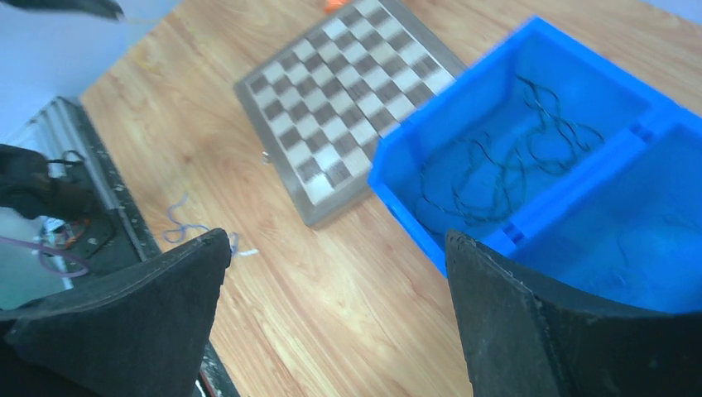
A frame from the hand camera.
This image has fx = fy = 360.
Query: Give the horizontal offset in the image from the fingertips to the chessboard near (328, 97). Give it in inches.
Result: left: 0.9 in
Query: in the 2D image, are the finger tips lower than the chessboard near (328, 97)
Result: yes
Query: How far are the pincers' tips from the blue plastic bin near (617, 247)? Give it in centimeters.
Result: 36.0 cm
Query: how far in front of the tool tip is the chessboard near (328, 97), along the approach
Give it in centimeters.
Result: 35.4 cm
